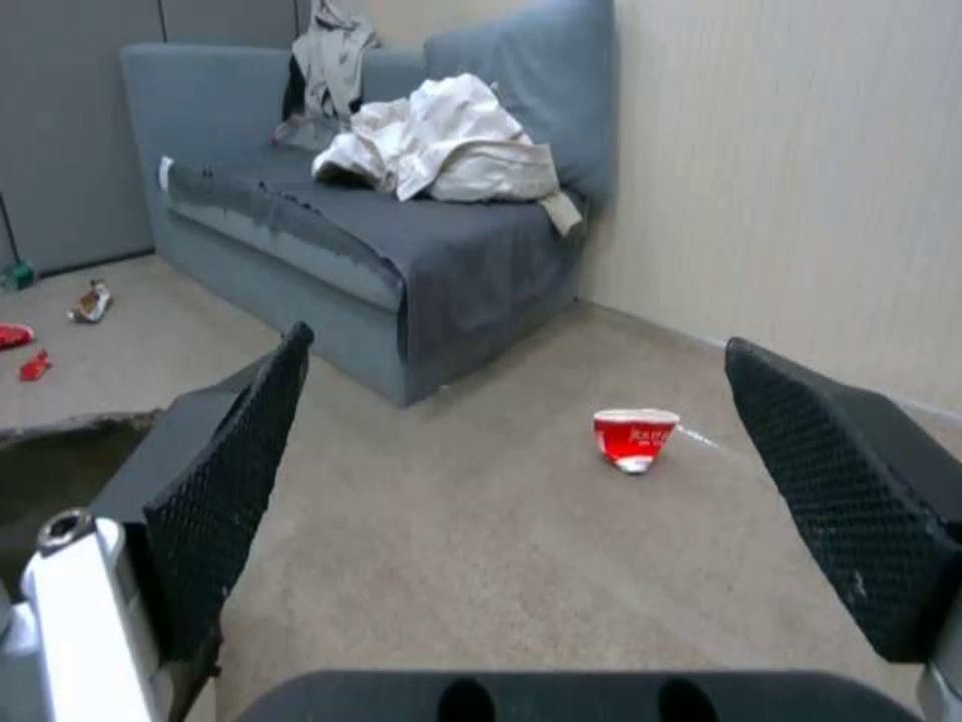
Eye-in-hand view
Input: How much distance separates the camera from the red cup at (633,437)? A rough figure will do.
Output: 91 centimetres
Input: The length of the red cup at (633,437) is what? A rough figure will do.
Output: 13 centimetres
